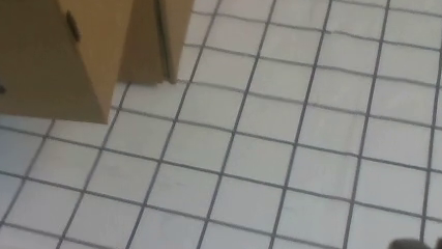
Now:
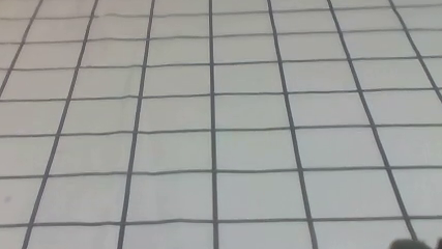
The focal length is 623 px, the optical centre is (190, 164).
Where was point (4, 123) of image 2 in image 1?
[241, 162]
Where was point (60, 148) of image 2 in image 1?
[287, 204]
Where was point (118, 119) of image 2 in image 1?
[339, 181]
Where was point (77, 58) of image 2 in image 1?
[306, 89]
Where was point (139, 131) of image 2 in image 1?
[357, 200]
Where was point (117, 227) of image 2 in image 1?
out of view
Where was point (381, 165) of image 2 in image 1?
out of view
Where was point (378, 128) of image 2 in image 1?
out of view
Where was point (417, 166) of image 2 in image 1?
out of view
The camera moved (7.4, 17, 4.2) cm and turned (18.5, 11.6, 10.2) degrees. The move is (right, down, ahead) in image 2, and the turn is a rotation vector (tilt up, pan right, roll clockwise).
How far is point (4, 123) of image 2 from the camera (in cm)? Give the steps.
In image 1: (241, 162)
Lens distortion: small
Corrected for the turn = (241, 162) rotated by (-18.5, -11.6, -10.2) degrees = (131, 372)
Parallax in y = 372 - 123 = 249 px
Pixels from centre = 372 - 164 = 208 px
Depth = (focal length × move down - pixels from centre × move ahead) / parallax = (623 × 17 - 208 × 4.2) / 249 = (10591 - 873.6) / 249 = 9717.4 / 249 = 39.0 cm
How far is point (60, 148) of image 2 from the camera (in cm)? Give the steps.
In image 1: (287, 204)
Lens distortion: small
Corrected for the turn = (287, 204) rotated by (-18.5, -11.6, -10.2) degrees = (187, 408)
Parallax in y = 408 - 148 = 260 px
Pixels from centre = 408 - 164 = 244 px
Depth = (focal length × move down - pixels from centre × move ahead) / parallax = (623 × 17 - 244 × 4.2) / 260 = (10591 - 1024.8) / 260 = 9566.2 / 260 = 36.8 cm
